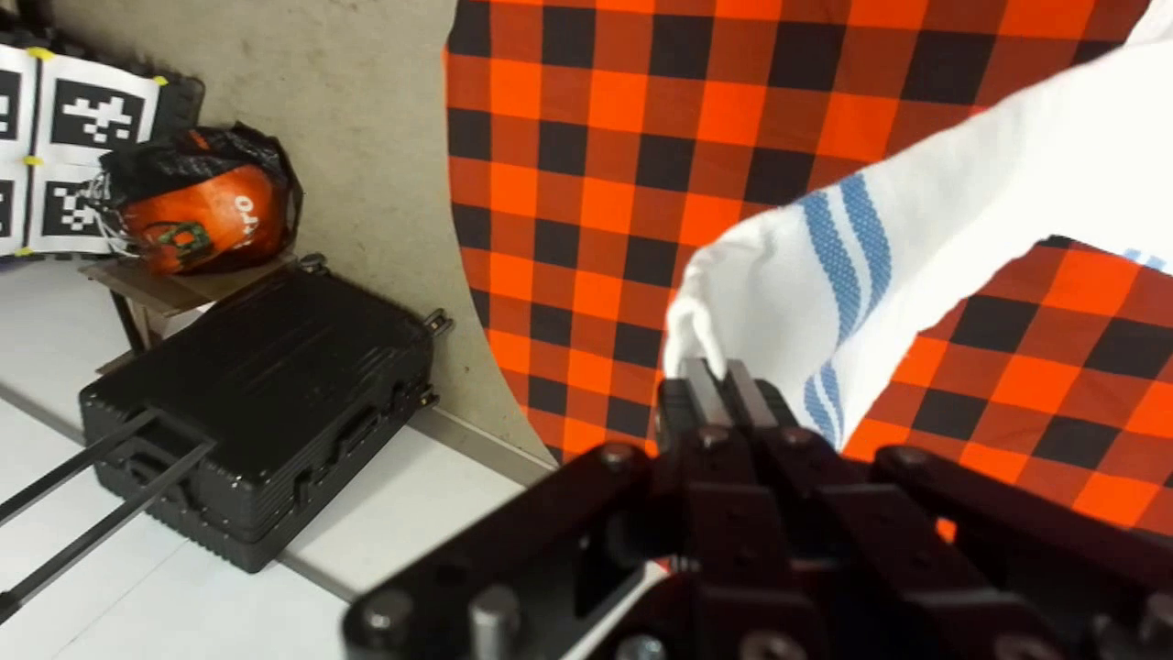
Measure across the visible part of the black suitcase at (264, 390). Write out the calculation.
Real span ≈ 47.2 cm
Edge pixels: (196, 320), (351, 479)
Span in pixels = sqrt((351 - 196)^2 + (479 - 320)^2) = 222 px
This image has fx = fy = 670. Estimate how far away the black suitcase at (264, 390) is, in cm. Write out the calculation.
Depth = focal length * real span / span in pixels = 670 * 47.2 / 222 = 142.5 cm
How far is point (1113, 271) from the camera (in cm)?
41.5
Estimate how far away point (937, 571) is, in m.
0.088
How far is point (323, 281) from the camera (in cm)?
166.3
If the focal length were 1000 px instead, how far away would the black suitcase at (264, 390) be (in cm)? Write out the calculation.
Depth = focal length * real span / span in pixels = 1000 * 47.2 / 222 = 212.6 cm
